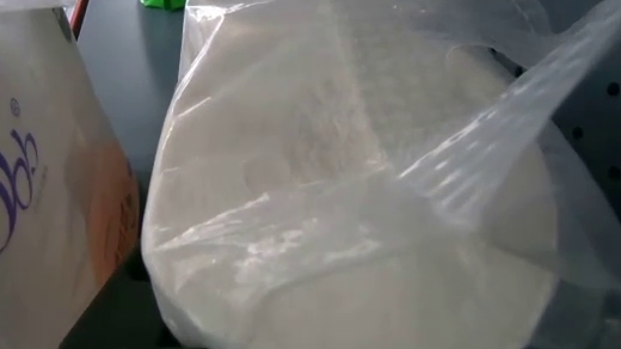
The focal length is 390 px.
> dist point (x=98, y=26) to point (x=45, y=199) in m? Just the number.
0.341
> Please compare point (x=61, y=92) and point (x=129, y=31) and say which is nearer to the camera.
point (x=61, y=92)
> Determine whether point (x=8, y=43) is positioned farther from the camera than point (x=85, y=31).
no
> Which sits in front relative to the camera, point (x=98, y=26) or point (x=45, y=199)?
point (x=45, y=199)
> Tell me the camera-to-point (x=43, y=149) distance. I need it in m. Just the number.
0.126
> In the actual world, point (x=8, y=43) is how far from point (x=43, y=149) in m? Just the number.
0.034
